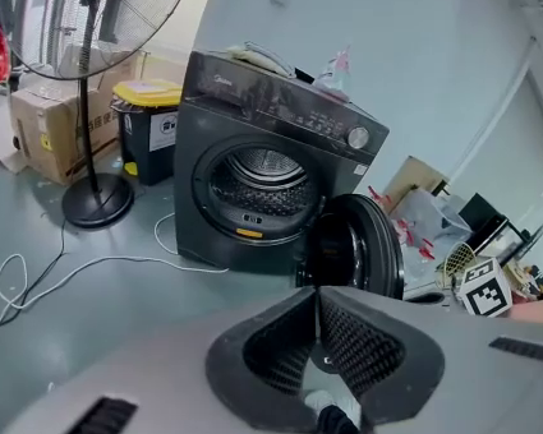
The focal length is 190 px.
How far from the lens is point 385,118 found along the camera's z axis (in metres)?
1.06

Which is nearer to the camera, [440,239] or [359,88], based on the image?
[359,88]

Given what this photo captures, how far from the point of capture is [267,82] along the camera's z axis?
1.307 feet

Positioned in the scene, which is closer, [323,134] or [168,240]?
[323,134]

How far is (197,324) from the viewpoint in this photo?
0.261 feet

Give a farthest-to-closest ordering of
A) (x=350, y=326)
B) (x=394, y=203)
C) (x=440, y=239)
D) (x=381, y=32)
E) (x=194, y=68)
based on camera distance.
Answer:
1. (x=394, y=203)
2. (x=440, y=239)
3. (x=381, y=32)
4. (x=194, y=68)
5. (x=350, y=326)

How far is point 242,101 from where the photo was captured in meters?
0.43

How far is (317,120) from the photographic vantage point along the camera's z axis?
1.474 feet

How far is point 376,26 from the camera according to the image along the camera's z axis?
67.2cm

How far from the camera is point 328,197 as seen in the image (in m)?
0.64

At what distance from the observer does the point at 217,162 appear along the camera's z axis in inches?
22.65

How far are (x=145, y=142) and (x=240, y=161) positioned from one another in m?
0.64

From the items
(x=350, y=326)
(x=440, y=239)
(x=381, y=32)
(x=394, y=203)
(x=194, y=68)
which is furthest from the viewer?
(x=394, y=203)

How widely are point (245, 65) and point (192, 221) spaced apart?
22.33 inches

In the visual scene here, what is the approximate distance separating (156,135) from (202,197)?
1.958ft

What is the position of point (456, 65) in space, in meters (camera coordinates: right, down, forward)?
(1.243, -1.046, 0.698)

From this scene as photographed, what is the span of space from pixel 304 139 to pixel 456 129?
1.60 m

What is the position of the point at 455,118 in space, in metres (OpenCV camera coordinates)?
(1.431, -0.768, 0.967)

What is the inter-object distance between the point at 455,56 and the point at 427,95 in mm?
372

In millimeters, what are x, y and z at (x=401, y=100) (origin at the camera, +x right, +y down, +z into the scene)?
(849, -782, 953)

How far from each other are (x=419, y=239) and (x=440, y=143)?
0.84 meters

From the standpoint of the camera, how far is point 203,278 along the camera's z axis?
881 mm

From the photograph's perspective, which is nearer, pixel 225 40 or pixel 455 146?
pixel 225 40
